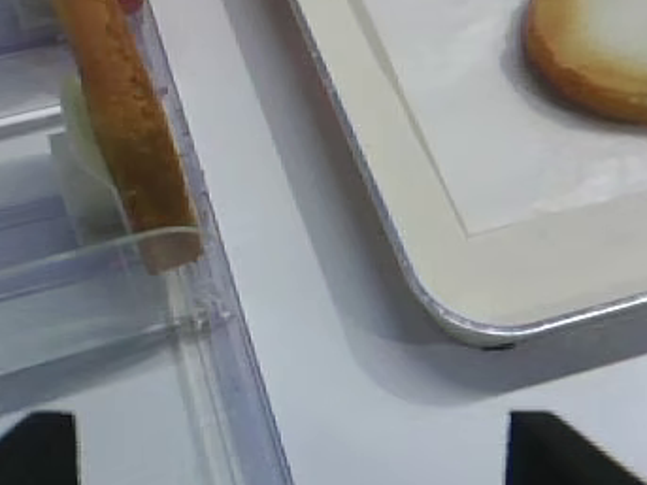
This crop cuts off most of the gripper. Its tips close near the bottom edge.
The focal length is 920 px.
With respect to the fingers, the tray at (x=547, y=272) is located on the right.
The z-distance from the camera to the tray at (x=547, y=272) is 31.7 centimeters.
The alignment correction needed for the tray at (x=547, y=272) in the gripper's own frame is 9.0 centimeters right and 4.9 centimeters down.
